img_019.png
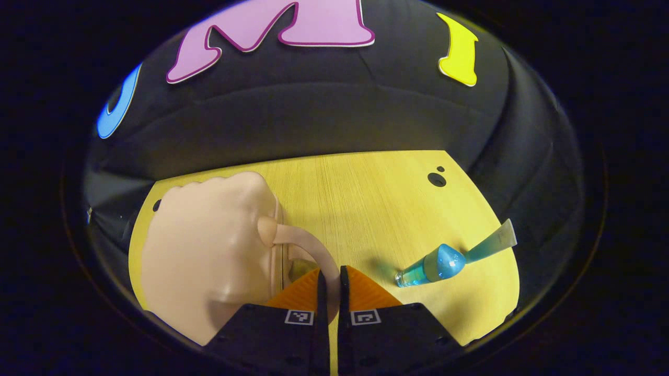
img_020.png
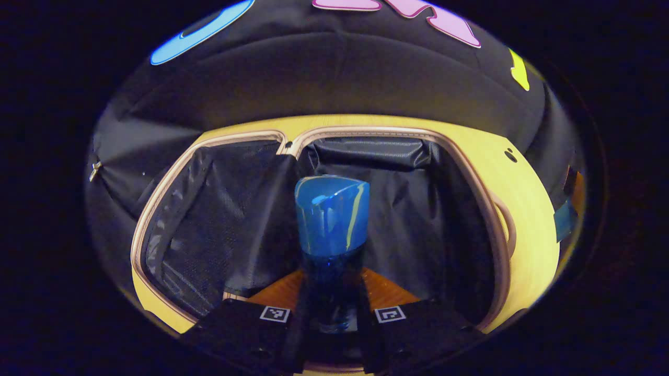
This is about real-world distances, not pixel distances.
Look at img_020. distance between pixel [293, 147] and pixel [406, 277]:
9.0 inches
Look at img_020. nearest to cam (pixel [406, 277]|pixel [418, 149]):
pixel [406, 277]
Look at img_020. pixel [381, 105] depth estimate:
14.4 inches
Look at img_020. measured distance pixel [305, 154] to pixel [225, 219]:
5.8 inches
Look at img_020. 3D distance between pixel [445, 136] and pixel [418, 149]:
2.0 inches
